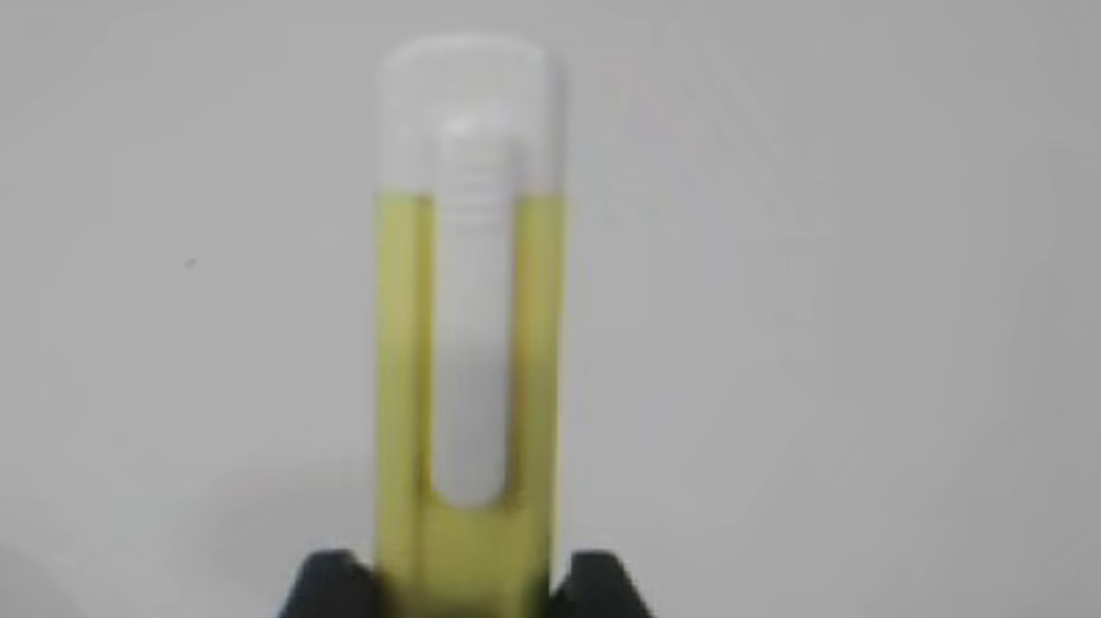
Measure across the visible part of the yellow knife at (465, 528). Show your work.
True size ≈ 1.4 cm
Edge pixels: (376, 527), (553, 529)
Size in the image = √((553 - 376)² + (529 - 527)²) = 177 px
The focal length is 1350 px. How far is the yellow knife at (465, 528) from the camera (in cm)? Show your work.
Distance from the camera = focal length × true size / size in the image = 1350 × 1.4 / 177 = 10.7 cm
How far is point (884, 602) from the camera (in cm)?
38.0
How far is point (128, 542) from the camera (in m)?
0.418
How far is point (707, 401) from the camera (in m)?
0.437
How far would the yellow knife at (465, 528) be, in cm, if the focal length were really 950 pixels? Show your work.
Distance from the camera = focal length × true size / size in the image = 950 × 1.4 / 177 = 7.5 cm
